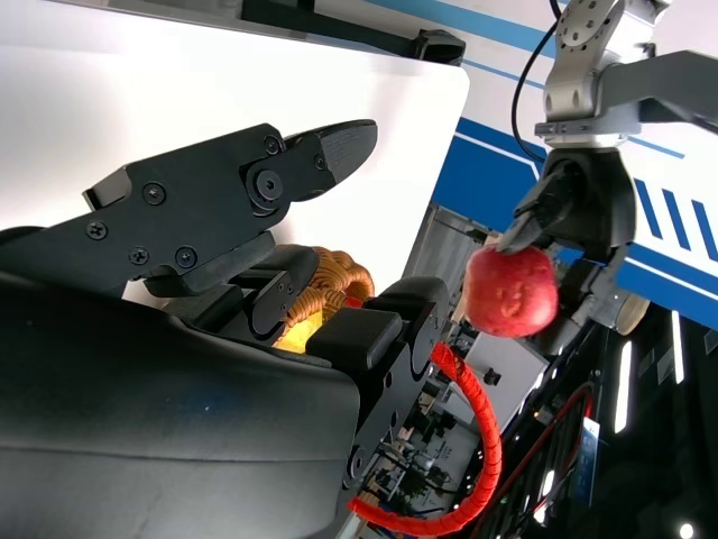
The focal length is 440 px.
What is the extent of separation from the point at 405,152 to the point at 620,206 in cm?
28.6

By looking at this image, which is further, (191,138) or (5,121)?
(191,138)

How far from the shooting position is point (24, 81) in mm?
152

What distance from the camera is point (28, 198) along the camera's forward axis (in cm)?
16.9

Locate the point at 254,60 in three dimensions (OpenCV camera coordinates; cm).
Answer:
(-6.0, -11.9, 24.6)

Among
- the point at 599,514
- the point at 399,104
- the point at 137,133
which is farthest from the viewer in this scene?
the point at 599,514

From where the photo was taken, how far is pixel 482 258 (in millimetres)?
348

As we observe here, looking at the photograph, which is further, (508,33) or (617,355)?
(617,355)

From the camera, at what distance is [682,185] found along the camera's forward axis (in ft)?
3.35

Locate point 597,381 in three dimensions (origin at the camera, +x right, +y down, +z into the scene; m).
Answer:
(2.310, 1.066, 4.311)

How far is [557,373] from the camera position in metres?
4.70

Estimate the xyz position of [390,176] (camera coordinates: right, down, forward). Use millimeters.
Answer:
(36, -118, 548)

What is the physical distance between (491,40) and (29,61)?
54.32 inches

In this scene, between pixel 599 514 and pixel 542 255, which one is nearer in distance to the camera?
pixel 542 255

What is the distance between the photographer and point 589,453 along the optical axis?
12.351 feet

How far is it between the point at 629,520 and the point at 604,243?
380.3cm

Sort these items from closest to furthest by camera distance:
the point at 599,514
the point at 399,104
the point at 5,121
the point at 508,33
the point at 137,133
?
1. the point at 5,121
2. the point at 137,133
3. the point at 399,104
4. the point at 508,33
5. the point at 599,514

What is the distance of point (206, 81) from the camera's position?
22.2 centimetres

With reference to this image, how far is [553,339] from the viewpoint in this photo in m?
0.36

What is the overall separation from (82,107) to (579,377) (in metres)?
5.37

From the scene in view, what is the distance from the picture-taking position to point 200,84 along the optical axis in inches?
8.65

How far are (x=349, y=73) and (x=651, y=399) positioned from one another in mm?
4382

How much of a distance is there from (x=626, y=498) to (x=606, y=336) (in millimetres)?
1862
